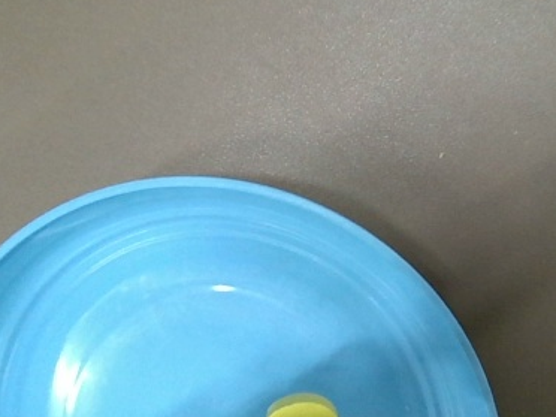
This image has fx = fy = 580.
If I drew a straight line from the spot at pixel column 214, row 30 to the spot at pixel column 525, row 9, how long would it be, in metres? about 0.103 metres
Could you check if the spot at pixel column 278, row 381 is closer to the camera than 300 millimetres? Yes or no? yes
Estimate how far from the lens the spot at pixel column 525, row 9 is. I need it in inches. about 7.2 inches
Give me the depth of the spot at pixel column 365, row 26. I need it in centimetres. about 19.2 centimetres
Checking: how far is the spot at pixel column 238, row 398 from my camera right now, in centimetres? about 20.2 centimetres
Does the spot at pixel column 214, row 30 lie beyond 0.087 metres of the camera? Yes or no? yes
